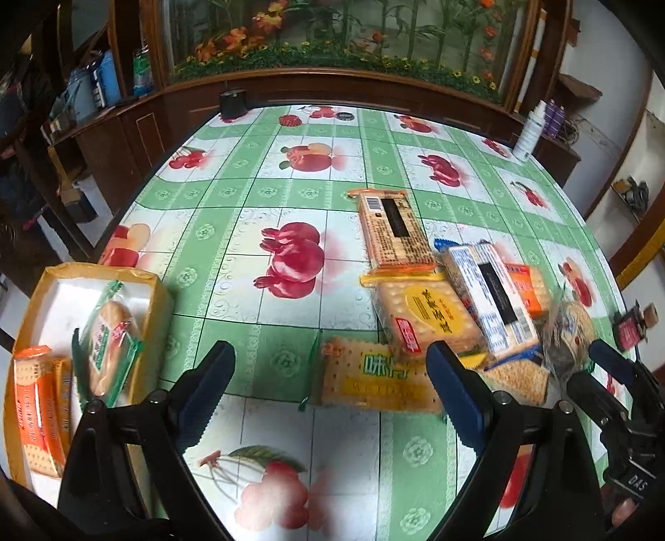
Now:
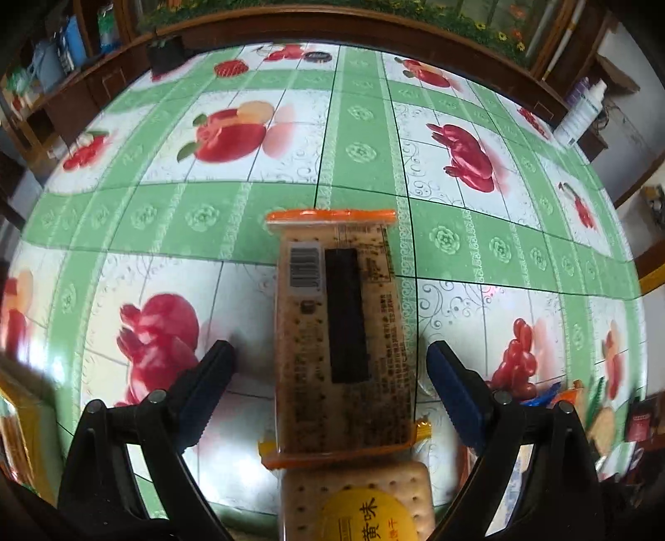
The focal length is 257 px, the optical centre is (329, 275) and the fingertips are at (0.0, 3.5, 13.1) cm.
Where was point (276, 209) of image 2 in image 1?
[350, 190]
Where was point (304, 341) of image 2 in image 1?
[379, 224]
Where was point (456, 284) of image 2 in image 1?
[441, 221]
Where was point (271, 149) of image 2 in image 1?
[337, 167]
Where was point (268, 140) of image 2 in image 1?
[334, 163]
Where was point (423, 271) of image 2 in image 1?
[423, 215]
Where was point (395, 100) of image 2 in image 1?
[398, 143]
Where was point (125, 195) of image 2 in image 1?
[246, 182]
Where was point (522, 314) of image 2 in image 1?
[484, 237]
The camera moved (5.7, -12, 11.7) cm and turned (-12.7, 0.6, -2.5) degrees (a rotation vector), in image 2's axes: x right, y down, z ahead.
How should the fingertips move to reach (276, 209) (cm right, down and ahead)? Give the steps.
Match in image 1: (350, 190)
Lens distortion: small
With the camera's turn undone = (350, 190) rotated by (12.7, -0.6, 2.5) degrees = (355, 122)
Parallax in y = 122 - 209 = -87 px
Pixels from centre = 122 - 275 = -153 px
Depth = (focal length * move down - pixels from centre * move ahead) / parallax = (257 * (-12) - (-153) * 11.7) / (-87) = (-3084 - (-1790.1)) / (-87) = -1293.9 / (-87) = 14.9 cm
Right of the camera ~ -3.2 cm
Down from the camera ~ -3.9 cm
From the fingertips = (right, down, depth) - fingertips = (-3.2, -3.9, 14.9) - (0.0, 3.5, 13.1) = (-3.2, -7.4, 1.8) cm
Is that point where the fingertips would close? no
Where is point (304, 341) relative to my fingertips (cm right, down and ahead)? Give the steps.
Match in image 1: (379, 224)
Lens distortion: small
With the camera's turn undone = (379, 224) rotated by (12.7, -0.6, 2.5) degrees = (383, 164)
Parallax in y = 164 - 341 = -177 px
Pixels from centre = 164 - 275 = -111 px
Depth = (focal length * move down - pixels from centre * move ahead) / parallax = (257 * (-12) - (-111) * 11.7) / (-177) = (-3084 - (-1298.7)) / (-177) = -1785.3 / (-177) = 10.1 cm
Right of the camera = (x - centre x) * depth / focal length = (304 - 329) * 10.1 / 257 = -1.0 cm
Down from the camera = (y - centre y) * depth / focal length = (341 - 275) * 10.1 / 257 = 2.6 cm
From the fingertips = (right, down, depth) - fingertips = (-1.0, 2.6, 10.1) - (0.0, 3.5, 13.1) = (-1.0, -0.9, -3.0) cm
Is that point where the fingertips would close? maybe
